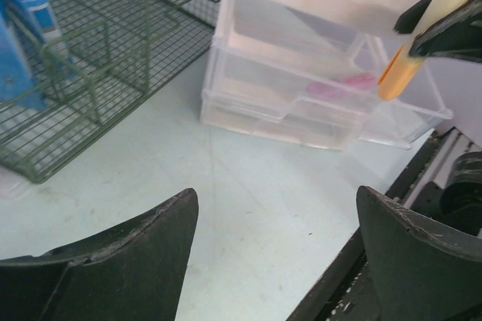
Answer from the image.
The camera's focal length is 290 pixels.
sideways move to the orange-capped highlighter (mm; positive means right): 92
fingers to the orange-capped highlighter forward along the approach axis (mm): 105
